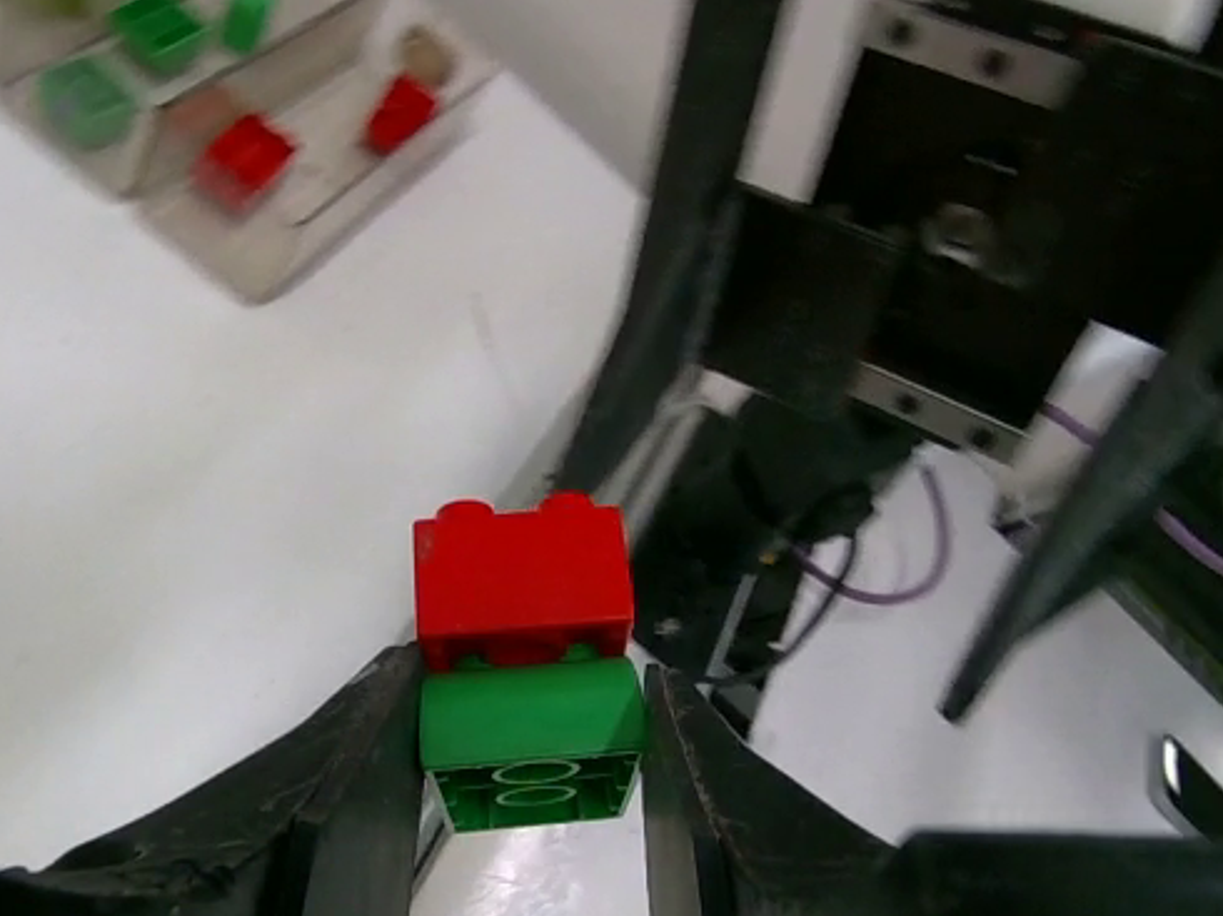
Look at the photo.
**Can I get the width of the green brick seen at x=88, y=108?
(A) 13cm
(B) 22cm
(C) 8cm
(D) 4cm**
(D)

**Can I get the width of the red block seen at x=520, y=587?
(A) 3cm
(B) 6cm**
(A)

**Distance, the green lego seen at x=255, y=16 to the green block seen at x=570, y=764?
(A) 32cm
(B) 105cm
(C) 18cm
(D) 58cm**
(D)

**How far away does the green brick seen at x=88, y=108 sit from the point where this was shot?
(A) 46cm
(B) 95cm
(C) 66cm
(D) 31cm**
(A)

**If I drew a straight line from the green brick seen at x=88, y=108 to the red block seen at x=520, y=587, how long would it be?
(A) 44cm
(B) 30cm
(C) 94cm
(D) 64cm**
(A)

